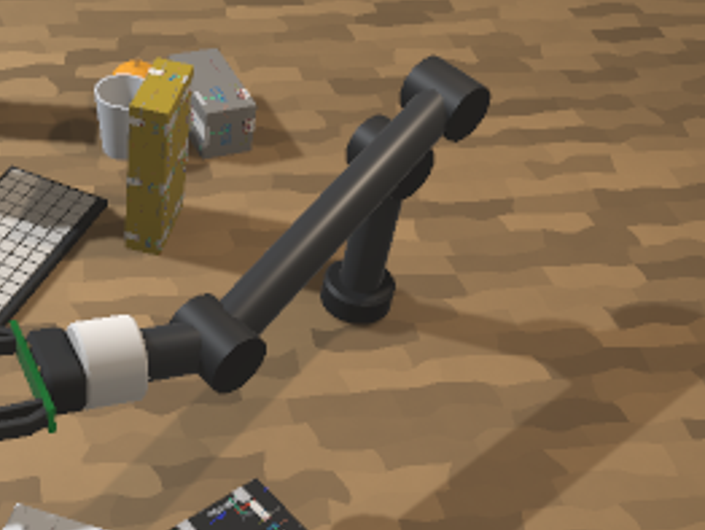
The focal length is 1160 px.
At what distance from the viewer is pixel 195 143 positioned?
57.47 inches

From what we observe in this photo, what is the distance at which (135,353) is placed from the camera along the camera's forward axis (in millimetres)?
903

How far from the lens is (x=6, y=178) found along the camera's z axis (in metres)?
1.337

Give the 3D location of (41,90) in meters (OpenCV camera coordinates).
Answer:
(-0.403, -0.230, 1.508)

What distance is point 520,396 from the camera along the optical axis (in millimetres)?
1231

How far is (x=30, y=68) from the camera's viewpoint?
1.541 m

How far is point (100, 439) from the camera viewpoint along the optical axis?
3.585 feet

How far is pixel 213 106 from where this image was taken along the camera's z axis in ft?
4.648

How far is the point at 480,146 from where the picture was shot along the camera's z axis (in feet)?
5.100

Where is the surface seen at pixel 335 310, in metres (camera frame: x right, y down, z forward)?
(-0.019, 0.049, 1.265)

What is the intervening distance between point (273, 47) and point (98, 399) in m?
0.867

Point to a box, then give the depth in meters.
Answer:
(157, 154), 1.215 meters
